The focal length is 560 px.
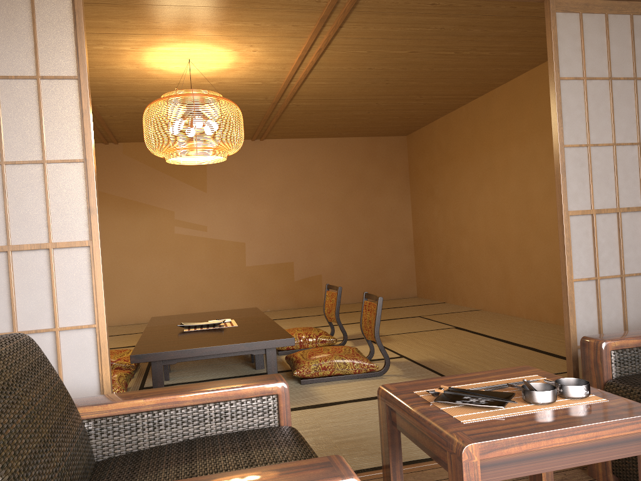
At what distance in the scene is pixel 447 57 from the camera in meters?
4.91

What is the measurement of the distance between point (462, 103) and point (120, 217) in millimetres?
4729

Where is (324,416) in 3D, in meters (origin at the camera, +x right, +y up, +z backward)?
(0.02, -0.90, -3.01)

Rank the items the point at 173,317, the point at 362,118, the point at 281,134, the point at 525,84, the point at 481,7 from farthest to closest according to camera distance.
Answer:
the point at 281,134, the point at 362,118, the point at 525,84, the point at 173,317, the point at 481,7

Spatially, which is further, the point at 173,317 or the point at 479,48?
the point at 173,317

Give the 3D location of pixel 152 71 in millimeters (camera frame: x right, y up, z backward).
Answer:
(-1436, 1536, -4743)

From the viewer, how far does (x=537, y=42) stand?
4666mm

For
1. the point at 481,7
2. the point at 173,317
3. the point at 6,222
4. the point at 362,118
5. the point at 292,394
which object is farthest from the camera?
the point at 362,118

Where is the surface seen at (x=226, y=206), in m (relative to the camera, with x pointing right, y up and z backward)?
(-1.34, 0.65, -7.95)

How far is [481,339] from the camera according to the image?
193 inches

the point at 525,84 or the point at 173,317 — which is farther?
the point at 525,84

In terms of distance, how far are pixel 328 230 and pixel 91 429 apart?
6807 mm

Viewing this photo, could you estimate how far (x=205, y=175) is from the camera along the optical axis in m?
7.88

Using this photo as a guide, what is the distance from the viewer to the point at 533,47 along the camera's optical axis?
479 cm

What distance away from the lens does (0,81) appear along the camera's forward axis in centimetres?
241

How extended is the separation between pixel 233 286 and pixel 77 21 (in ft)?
20.2

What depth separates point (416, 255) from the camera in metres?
8.53

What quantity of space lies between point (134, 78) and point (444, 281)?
4.76m

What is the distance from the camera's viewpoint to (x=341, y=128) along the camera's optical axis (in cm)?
768

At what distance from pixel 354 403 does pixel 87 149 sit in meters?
2.04

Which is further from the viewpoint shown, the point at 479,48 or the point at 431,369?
the point at 479,48

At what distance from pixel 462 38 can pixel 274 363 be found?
295 cm

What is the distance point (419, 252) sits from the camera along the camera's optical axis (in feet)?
27.6
